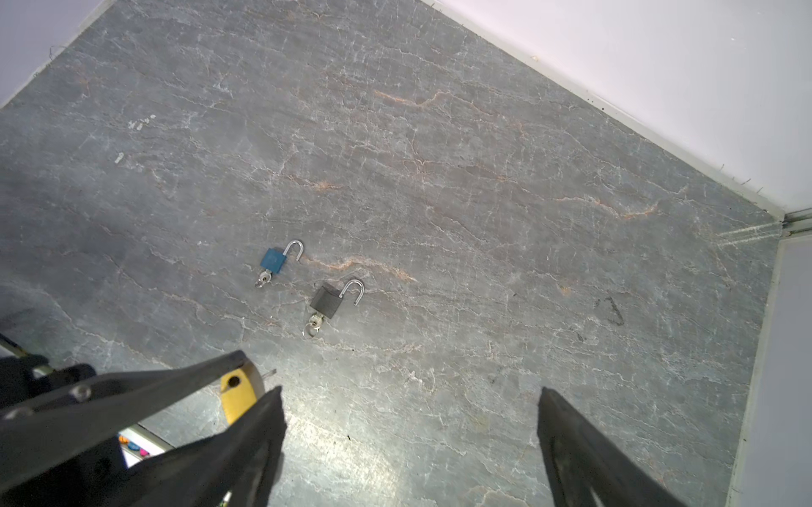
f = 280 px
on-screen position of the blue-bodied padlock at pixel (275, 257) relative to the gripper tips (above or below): Above.
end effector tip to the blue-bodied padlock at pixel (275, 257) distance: 33.3 cm.
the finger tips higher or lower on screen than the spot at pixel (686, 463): Higher.
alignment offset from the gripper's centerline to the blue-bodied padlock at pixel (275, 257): Left by 17.4 cm; down by 9.6 cm.
